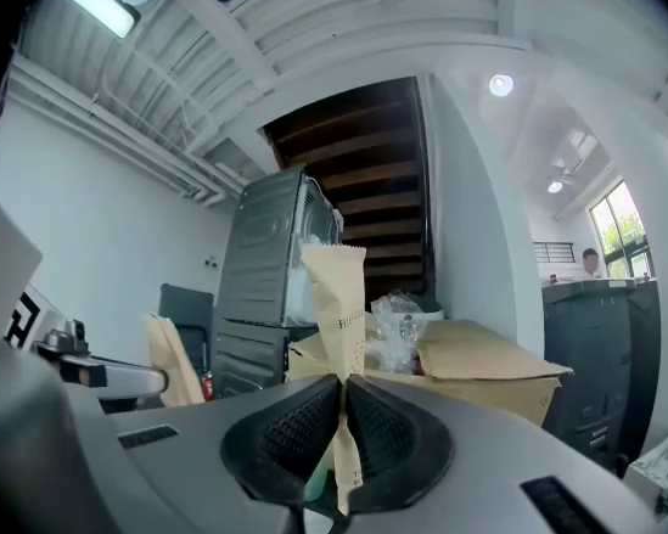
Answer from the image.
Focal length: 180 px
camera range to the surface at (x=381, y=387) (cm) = 8.4
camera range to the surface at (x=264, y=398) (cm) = 7.0
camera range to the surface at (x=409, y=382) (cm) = 23.6
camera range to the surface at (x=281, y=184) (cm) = 94.6
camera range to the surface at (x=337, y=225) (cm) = 125.9
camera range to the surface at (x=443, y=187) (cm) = 128.4
